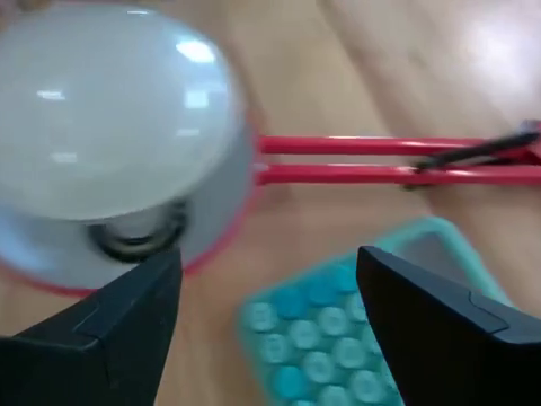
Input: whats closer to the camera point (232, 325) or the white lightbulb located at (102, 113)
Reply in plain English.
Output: From the camera's viewpoint, the closer of point (232, 325) and the white lightbulb located at (102, 113) is the white lightbulb located at (102, 113).
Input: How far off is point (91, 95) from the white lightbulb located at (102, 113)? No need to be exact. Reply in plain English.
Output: The distance of the white lightbulb located at (102, 113) from point (91, 95) is about 7 mm.
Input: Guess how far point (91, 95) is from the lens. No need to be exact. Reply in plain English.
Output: Looking through the camera, point (91, 95) is about 114 mm away.
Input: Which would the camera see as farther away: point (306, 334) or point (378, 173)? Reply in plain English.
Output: Of point (306, 334) and point (378, 173), the camera is farther from point (378, 173).
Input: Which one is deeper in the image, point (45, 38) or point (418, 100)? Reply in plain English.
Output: Comparing point (45, 38) and point (418, 100), the more distant object is point (418, 100).
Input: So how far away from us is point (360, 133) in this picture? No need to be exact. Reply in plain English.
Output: From the look of it, point (360, 133) is 308 mm from the camera.
